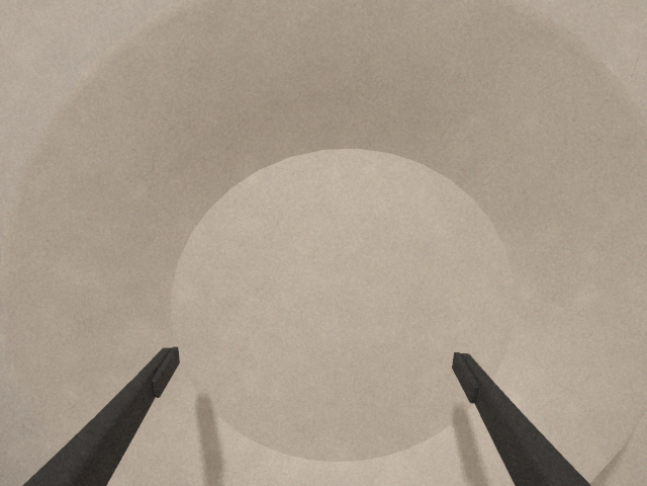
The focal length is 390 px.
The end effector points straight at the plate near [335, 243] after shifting 0.7 centimeters to the right and 3.7 centimeters up.
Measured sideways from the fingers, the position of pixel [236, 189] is 2.7 centimeters to the left.
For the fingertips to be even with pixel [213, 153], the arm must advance 1.0 centimeters.
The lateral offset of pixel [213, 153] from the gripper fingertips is 3.3 centimeters to the left.
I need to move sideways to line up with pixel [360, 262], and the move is 1.6 centimeters to the right.
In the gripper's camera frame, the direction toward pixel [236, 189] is up.
